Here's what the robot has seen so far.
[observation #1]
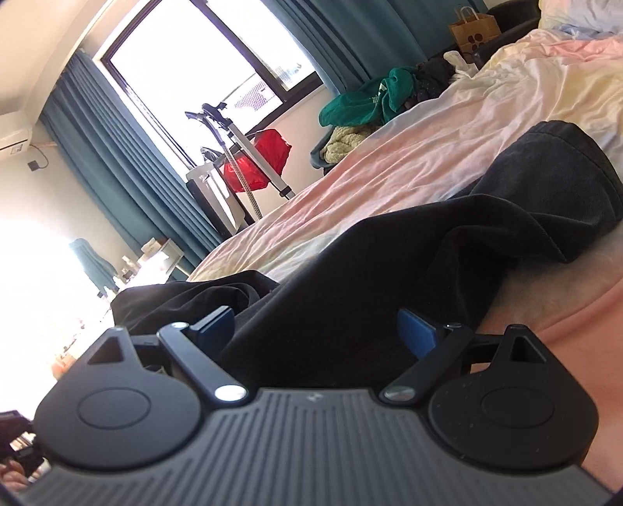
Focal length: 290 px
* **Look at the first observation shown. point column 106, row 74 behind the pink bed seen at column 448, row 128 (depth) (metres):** 1.00
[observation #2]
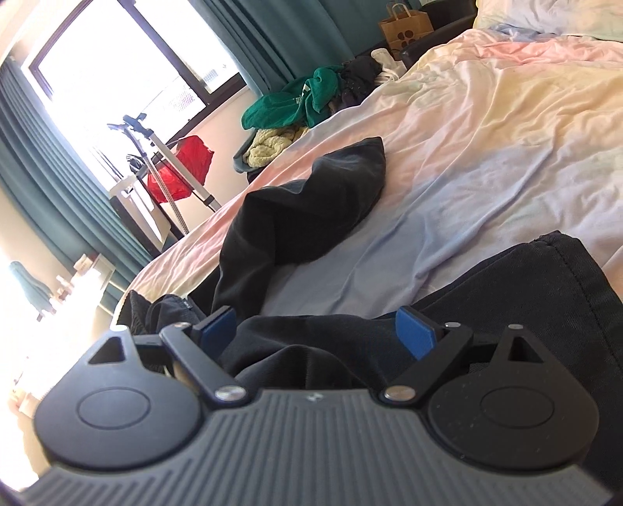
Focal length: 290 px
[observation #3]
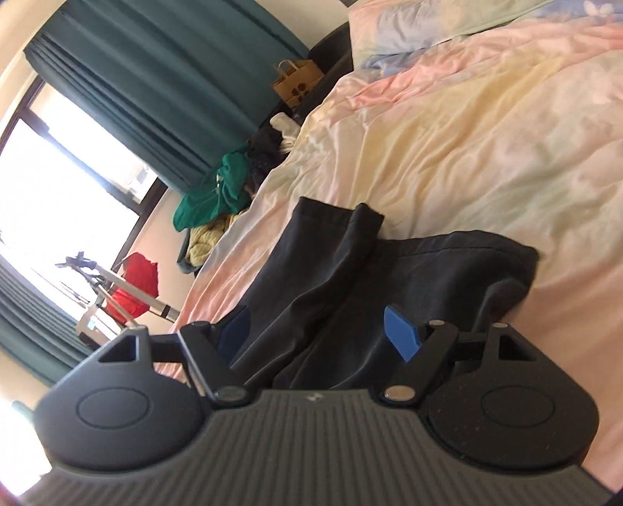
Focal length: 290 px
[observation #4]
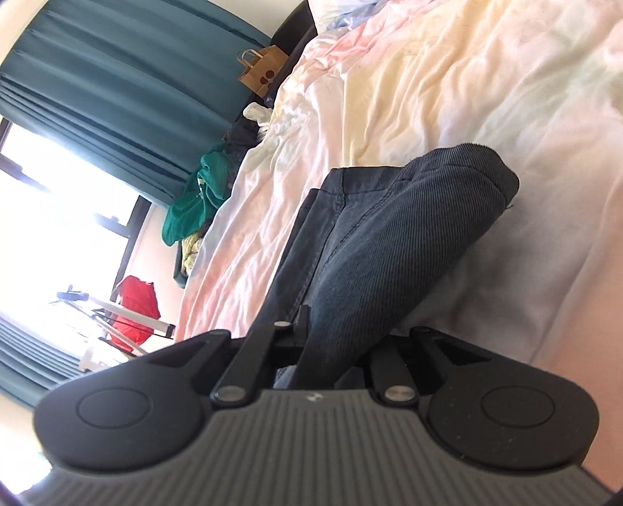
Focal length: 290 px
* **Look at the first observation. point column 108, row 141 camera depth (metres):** 1.67
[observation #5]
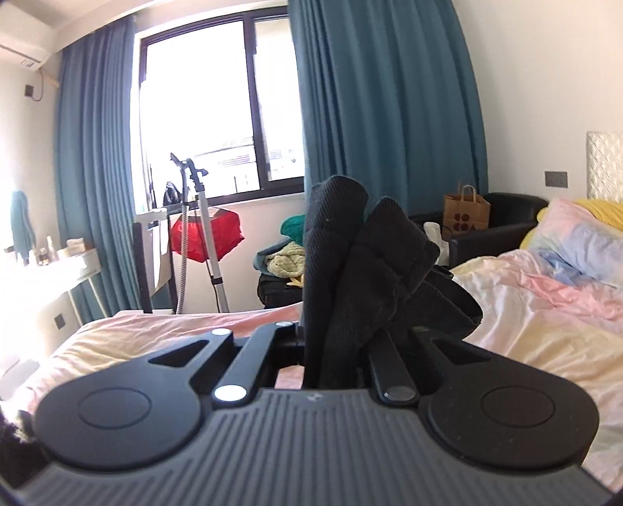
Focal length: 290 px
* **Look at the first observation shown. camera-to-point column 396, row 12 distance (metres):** 1.33
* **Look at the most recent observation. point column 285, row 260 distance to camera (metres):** 1.55
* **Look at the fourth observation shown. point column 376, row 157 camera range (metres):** 0.30
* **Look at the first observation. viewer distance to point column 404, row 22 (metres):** 1.36
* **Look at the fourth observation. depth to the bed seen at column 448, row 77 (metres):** 0.25
